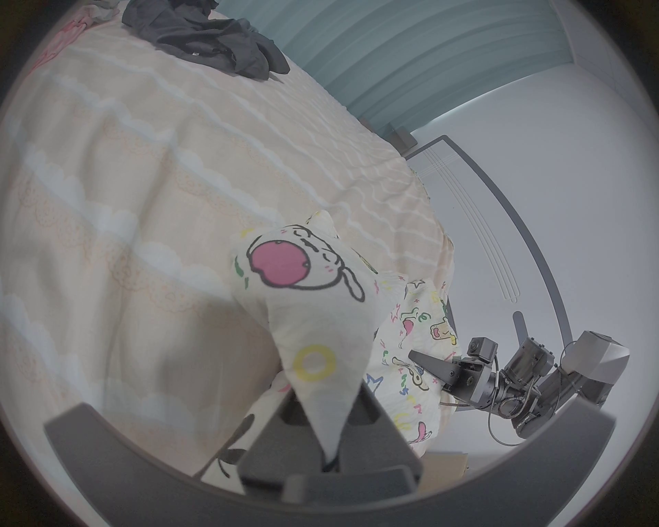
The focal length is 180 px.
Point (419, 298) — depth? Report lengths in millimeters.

247 mm

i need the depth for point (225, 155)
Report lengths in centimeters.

13.1 cm

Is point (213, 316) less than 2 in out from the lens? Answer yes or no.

no

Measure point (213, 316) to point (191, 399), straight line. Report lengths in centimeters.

4.7 cm

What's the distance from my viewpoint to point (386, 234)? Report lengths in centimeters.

34.2 cm

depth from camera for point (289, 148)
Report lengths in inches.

8.4 in

